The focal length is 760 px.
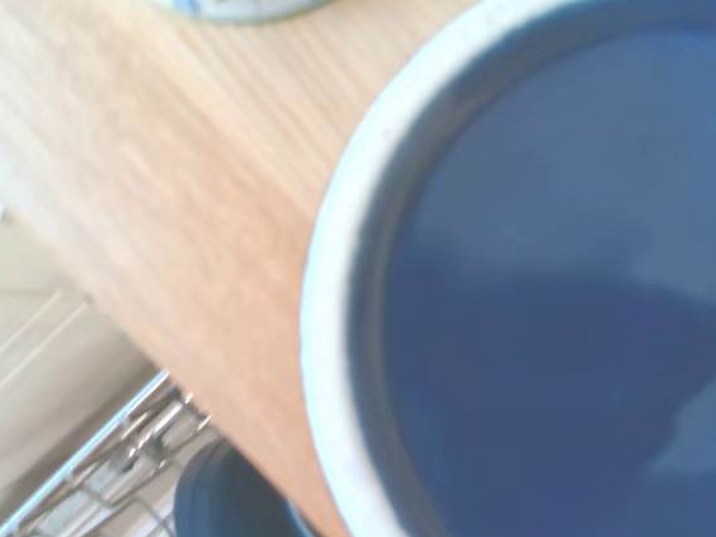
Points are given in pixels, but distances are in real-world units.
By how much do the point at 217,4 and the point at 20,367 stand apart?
13.83 inches

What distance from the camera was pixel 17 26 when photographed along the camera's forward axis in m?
0.182

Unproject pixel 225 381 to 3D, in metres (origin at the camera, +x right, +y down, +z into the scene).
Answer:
(-0.031, 0.027, 0.180)

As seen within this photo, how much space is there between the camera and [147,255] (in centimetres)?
18.0

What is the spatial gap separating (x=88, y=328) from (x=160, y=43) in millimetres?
352

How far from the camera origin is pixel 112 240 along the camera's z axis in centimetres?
18.1

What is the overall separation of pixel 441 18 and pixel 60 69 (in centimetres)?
9.0

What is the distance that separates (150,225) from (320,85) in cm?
5.2

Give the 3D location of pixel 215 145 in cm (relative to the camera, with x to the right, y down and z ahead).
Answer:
(-3.4, -2.9, 18.0)

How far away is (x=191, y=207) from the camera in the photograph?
180 millimetres

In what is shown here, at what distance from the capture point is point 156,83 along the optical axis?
0.180 metres

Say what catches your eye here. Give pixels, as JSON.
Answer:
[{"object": "wire rack", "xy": [98, 494]}]

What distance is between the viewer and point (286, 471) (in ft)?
0.584

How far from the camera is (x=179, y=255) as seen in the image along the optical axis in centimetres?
18.0

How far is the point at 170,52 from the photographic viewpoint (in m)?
0.180
